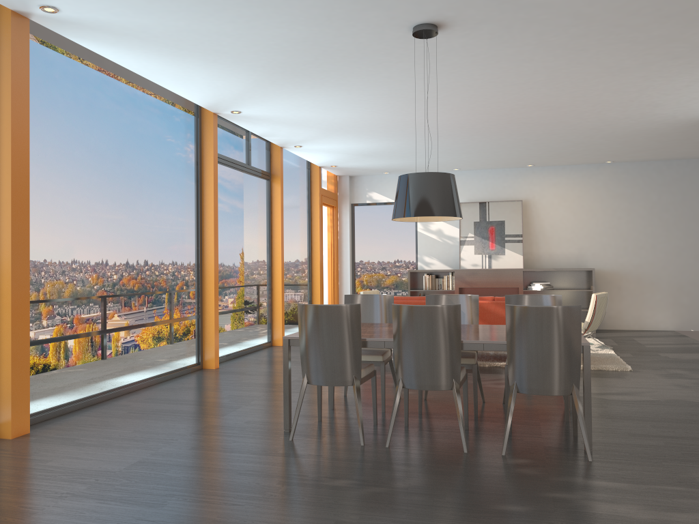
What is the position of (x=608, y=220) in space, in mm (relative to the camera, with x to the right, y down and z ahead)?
(4898, -681, 11446)

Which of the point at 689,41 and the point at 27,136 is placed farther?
the point at 689,41

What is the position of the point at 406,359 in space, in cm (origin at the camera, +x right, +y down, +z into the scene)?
(39, 70, 413)

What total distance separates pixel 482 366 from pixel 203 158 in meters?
4.26

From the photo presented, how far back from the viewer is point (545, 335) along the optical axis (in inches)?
151

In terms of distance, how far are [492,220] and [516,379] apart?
26.7ft

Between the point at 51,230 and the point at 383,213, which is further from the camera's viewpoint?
the point at 383,213

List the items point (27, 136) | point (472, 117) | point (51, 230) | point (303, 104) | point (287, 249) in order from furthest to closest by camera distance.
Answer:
point (287, 249), point (472, 117), point (303, 104), point (51, 230), point (27, 136)

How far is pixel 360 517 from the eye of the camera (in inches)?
116

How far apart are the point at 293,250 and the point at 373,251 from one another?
2584 millimetres

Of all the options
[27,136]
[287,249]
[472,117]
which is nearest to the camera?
[27,136]

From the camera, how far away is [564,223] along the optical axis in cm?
1165

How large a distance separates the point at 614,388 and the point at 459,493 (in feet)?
11.1

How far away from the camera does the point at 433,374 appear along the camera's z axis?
4.07 m

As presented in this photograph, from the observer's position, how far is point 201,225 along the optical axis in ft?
24.4

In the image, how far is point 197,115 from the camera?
743 cm

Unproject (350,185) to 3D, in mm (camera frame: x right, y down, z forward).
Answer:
(22, -1495, 12780)

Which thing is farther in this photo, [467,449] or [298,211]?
[298,211]

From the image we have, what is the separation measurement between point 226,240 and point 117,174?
241cm

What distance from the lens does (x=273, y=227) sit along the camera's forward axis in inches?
377

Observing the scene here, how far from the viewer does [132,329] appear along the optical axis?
20.1ft

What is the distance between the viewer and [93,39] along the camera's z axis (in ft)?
16.5

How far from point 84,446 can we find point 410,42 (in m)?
4.06
